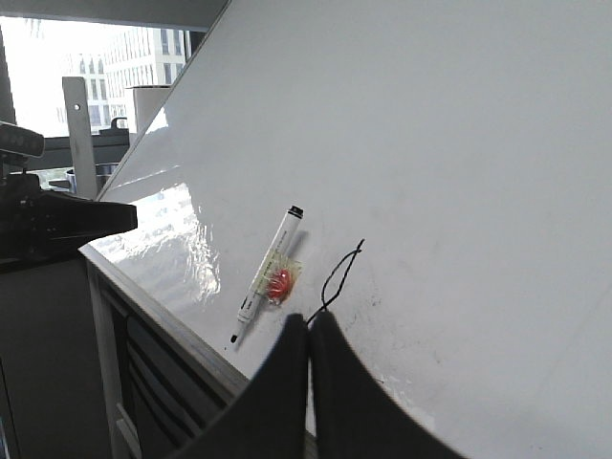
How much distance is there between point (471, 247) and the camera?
0.326 meters

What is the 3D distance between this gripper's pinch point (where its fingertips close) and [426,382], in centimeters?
21.1

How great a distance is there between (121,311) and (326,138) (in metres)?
0.402

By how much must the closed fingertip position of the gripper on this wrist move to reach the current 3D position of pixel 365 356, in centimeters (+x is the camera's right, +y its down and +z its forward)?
(4.0, 6.7, 22.4)

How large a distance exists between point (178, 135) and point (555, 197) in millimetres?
638

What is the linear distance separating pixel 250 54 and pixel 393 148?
41.2 cm

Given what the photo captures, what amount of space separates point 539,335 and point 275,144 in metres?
0.379

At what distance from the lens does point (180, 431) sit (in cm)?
55.9

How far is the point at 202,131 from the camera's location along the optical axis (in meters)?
0.739

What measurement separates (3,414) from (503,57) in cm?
110.2

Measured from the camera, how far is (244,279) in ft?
1.586

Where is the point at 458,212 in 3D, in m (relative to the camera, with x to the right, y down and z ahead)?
(0.110, -0.005, 0.347)

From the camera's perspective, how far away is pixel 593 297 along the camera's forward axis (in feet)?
0.856

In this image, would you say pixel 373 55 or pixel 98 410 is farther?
pixel 98 410

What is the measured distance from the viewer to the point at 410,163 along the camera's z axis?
1.321ft

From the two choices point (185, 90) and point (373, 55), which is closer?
point (373, 55)

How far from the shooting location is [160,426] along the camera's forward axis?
2.025 ft

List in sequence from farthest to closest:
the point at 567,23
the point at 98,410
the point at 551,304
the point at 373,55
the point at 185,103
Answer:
the point at 98,410 > the point at 185,103 > the point at 373,55 > the point at 567,23 > the point at 551,304

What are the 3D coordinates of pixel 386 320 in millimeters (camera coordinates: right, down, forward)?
(57, 74, 344)

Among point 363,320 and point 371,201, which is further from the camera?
point 371,201

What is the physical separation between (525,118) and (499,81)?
0.153 feet

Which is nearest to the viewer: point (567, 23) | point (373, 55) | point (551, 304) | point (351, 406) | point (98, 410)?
point (351, 406)

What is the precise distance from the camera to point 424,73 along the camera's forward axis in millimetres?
439

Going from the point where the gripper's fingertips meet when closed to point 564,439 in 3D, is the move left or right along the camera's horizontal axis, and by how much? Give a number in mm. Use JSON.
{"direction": "right", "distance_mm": 128}

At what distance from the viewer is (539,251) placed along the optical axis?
0.961 feet

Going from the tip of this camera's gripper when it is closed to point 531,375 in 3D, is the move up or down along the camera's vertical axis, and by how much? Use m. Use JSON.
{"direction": "down", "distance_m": 0.055}

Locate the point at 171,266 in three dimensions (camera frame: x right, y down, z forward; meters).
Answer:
(-0.178, 0.060, 0.603)
